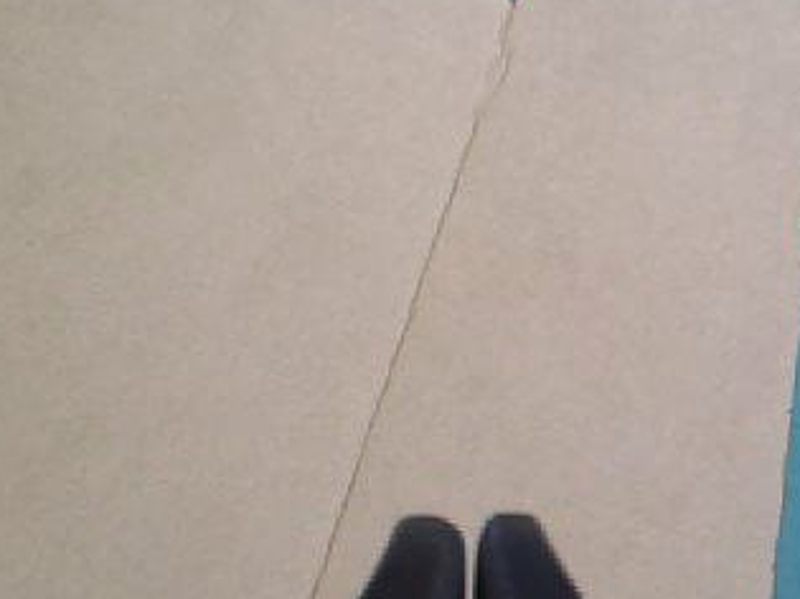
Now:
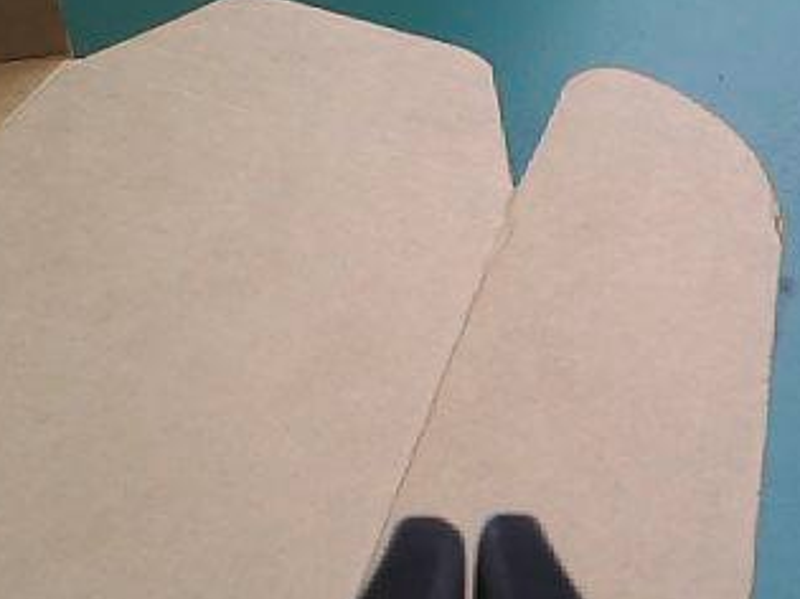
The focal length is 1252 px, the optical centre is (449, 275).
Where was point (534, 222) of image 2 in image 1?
[534, 53]
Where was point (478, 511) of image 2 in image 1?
[465, 445]
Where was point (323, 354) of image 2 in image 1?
[284, 241]
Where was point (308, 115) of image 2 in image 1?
out of view
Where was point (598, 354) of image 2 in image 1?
[607, 232]
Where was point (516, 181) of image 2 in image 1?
out of view
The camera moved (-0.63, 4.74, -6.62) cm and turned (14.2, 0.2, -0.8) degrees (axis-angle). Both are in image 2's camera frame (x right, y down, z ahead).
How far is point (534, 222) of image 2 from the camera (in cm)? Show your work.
In image 1: (534, 53)
Lens distortion: small
Without the rotation = (534, 53) rotated by (-14.2, -0.2, 0.8) degrees = (529, 367)
Disparity in y = 367 - 222 = 145 px
Pixels from centre = 367 - 275 = 92 px
Depth = (focal length · move down - pixels from centre · move ahead) / disparity = (1252 · 4.74 - 92 · (-6.62)) / 145 = (5934.48 - (-609.04)) / 145 = 6543.52 / 145 = 45.1 cm
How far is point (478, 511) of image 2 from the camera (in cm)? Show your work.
In image 1: (465, 445)
Lens distortion: small
Without the rotation = (465, 445) rotated by (-14.2, -0.2, 0.8) degrees = (457, 779)
Disparity in y = 779 - 511 = 268 px
Pixels from centre = 779 - 275 = 504 px
Depth = (focal length · move down - pixels from centre · move ahead) / disparity = (1252 · 4.74 - 504 · (-6.62)) / 268 = (5934.48 - (-3336.48)) / 268 = 9270.96 / 268 = 34.6 cm
